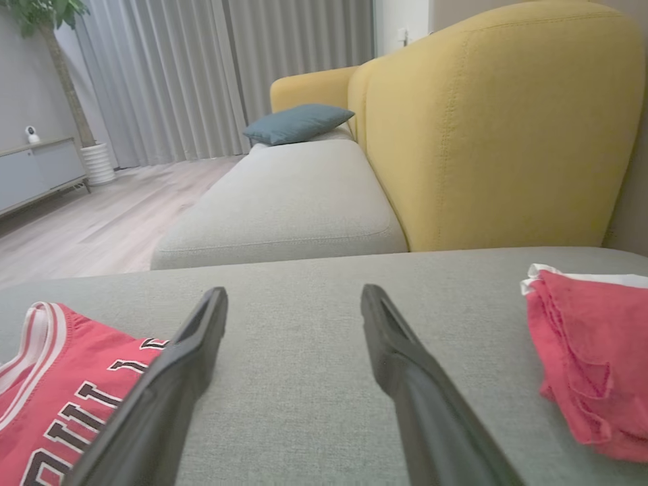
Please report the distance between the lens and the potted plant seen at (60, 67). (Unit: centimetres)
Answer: 278.4
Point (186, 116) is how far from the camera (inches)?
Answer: 143.9
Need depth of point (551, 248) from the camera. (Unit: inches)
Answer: 20.0
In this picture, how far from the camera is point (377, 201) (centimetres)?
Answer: 80.4
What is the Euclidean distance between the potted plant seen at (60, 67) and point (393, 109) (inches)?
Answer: 133.9
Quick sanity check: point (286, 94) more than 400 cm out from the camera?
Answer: Nope.
